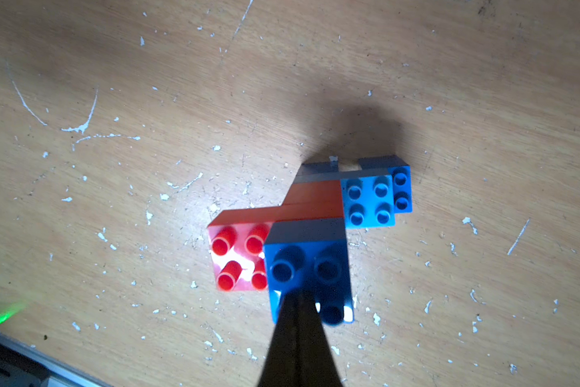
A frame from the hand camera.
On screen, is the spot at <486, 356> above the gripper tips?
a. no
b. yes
a

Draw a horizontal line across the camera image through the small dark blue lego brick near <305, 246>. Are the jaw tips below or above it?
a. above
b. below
b

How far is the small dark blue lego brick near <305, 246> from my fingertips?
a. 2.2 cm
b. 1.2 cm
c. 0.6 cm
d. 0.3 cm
a

